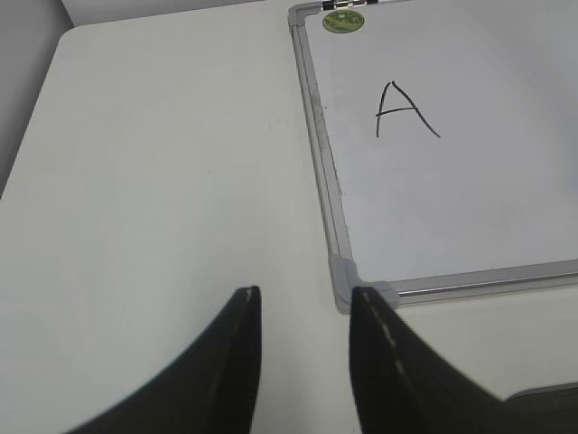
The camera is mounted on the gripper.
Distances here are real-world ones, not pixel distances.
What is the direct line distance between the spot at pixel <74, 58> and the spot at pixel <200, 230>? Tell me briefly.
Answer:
357 mm or so.
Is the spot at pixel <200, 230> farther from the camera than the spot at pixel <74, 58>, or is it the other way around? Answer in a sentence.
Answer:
That would be the spot at pixel <74, 58>.
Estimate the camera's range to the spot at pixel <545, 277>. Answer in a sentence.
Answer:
It's 349 mm away.
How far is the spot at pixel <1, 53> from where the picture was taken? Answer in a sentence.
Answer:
That's 532 mm.
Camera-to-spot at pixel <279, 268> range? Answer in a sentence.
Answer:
That's 381 mm.
